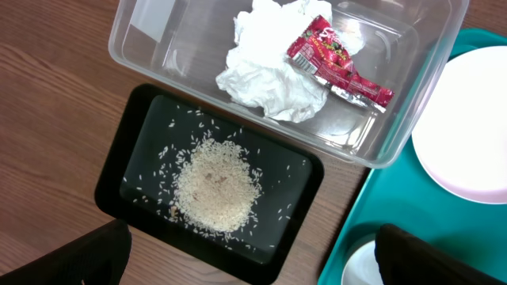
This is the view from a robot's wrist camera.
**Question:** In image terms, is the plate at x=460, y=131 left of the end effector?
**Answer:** no

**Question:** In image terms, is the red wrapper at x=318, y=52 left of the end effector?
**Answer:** no

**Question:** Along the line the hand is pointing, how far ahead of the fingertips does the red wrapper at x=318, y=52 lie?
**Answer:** 25.9 cm

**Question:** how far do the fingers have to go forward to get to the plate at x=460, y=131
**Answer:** 22.8 cm

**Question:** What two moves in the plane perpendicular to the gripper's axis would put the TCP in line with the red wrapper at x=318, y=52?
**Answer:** 7.7 cm right and 3.4 cm up

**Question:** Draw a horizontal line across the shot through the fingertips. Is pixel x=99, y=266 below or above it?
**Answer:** below

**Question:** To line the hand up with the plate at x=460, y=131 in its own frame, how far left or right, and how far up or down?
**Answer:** 26.2 cm right and 5.6 cm down

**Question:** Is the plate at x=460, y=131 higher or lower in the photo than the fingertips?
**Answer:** higher

